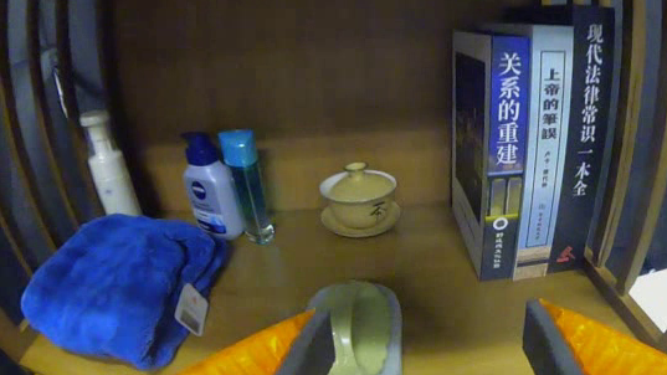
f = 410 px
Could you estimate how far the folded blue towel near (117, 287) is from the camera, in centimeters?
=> Roughly 30.4 centimeters.
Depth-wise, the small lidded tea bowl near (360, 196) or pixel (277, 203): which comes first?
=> The small lidded tea bowl near (360, 196).
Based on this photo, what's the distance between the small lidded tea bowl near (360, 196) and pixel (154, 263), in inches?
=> Roughly 8.8 inches.
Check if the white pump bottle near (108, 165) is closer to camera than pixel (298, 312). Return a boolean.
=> False
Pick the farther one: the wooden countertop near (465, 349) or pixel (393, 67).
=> Pixel (393, 67).
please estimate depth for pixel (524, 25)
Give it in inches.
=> Roughly 10.0 inches.
